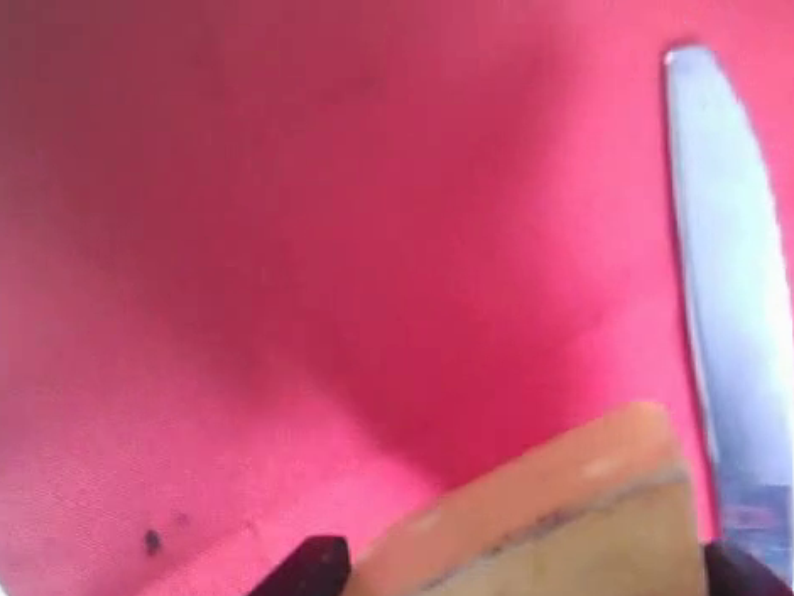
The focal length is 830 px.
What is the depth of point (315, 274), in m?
0.142
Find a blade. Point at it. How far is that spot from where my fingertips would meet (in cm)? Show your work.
Where the fingertips would meet: pixel (514, 590), depth: about 12.0 cm
Blade: pixel (737, 304), depth: about 14.1 cm
Forward = object depth - fingertip depth = 14.1 - 12.0 = 2.1 cm
Right of the fingertips: about 3.8 cm
Down from the fingertips: about -4.3 cm
Straight-line distance = sqrt(forward^2 + right^2 + down^2) = sqrt(2.1^2 + 3.8^2 + (-4.3)^2) = 6.1 cm
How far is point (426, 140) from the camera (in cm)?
13.8
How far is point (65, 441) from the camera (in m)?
0.147
